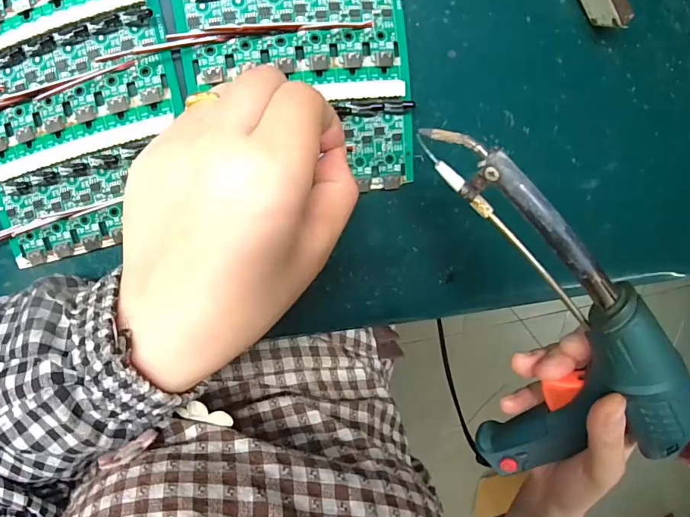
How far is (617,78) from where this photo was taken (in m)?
0.252

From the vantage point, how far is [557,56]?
237mm

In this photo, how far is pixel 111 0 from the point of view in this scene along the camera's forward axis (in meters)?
0.162

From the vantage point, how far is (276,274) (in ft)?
0.540

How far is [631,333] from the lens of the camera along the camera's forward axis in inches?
6.92

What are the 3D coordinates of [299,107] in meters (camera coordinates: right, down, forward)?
(-0.014, -0.055, 0.164)

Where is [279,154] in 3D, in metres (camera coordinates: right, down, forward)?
(-0.020, -0.034, 0.149)

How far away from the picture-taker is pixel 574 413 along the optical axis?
221mm

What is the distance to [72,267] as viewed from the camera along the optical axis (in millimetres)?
212

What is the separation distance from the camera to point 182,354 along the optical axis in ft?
0.531

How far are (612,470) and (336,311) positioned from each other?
0.182 metres

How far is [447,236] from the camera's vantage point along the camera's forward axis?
267 millimetres

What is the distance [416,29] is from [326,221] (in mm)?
114

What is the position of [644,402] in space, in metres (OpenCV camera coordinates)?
(0.144, 0.058, 0.177)
